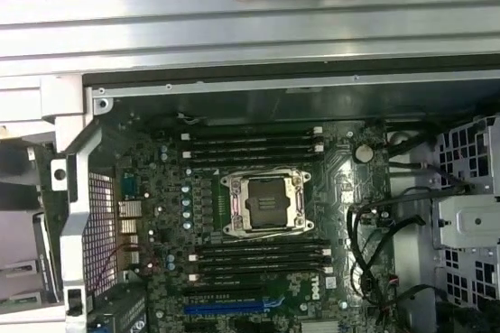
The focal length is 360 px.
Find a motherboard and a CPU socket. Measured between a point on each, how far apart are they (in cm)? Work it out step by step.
Motherboard: pixel (233, 211), depth ≈ 40.5 cm
CPU socket: pixel (267, 198), depth ≈ 40.5 cm
Gap in the image plane ≈ 4.1 cm
Depth gap = 40.5 - 40.5 = 0.0 cm
Total distance = √(gap in the image plane² + depth gap²) = √(4.1² + 0.0²) = 4.1 cm
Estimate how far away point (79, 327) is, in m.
0.26
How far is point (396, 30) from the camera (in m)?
0.43
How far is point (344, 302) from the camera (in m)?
0.40
